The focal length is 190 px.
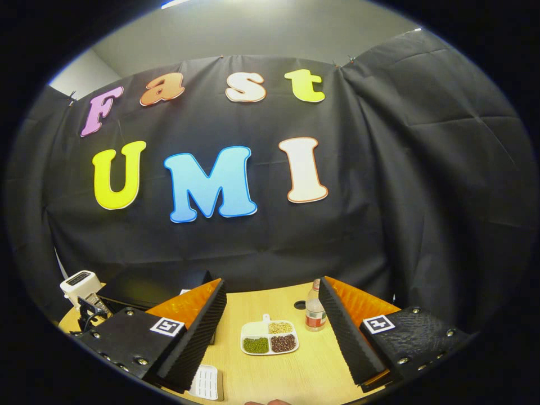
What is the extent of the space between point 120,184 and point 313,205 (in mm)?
803

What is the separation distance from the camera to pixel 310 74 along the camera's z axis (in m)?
0.72

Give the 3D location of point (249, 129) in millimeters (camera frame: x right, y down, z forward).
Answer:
(-81, -330, 657)

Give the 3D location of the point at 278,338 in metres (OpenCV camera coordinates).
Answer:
(0.022, 0.399, 0.339)

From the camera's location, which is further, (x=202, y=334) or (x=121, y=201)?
(x=121, y=201)

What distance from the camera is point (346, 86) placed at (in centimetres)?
72.7

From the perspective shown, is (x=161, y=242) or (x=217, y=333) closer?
(x=217, y=333)

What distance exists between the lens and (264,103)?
66.7cm

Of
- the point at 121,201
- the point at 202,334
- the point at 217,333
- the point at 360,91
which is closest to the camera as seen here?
the point at 202,334

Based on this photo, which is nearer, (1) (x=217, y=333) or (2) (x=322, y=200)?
(1) (x=217, y=333)

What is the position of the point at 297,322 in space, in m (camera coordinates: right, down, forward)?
(0.080, 0.392, 0.405)

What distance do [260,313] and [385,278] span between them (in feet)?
1.83

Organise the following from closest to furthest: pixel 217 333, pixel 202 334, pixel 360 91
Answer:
pixel 202 334
pixel 217 333
pixel 360 91

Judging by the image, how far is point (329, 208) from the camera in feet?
2.26

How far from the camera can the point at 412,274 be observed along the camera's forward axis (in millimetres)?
484

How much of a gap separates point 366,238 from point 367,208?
0.14 meters

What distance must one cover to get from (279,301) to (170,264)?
0.43 meters

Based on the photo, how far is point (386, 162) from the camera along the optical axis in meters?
0.61

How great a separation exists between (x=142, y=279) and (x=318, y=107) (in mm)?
1039

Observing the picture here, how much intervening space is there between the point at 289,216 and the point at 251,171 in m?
0.24

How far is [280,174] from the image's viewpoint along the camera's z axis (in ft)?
2.21

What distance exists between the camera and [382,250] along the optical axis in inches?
25.65

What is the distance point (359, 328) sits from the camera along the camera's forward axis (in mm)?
60
